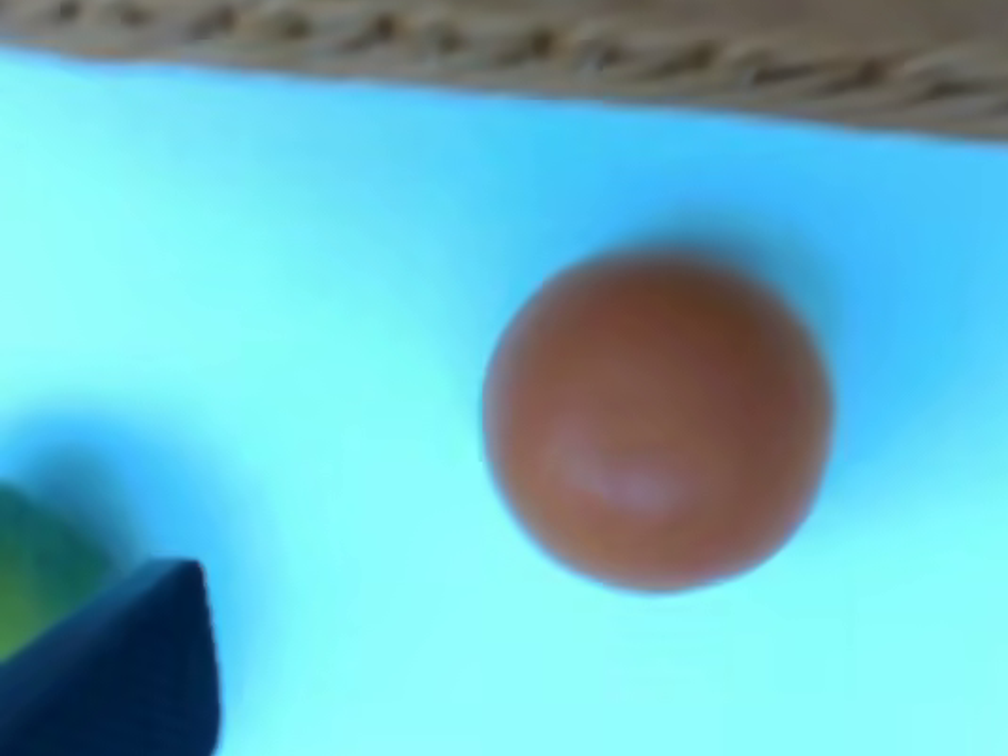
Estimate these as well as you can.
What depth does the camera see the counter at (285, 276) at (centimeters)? about 24.4 centimeters
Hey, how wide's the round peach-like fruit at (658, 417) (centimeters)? about 6.4 centimeters
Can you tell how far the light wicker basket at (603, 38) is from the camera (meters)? about 0.170 meters
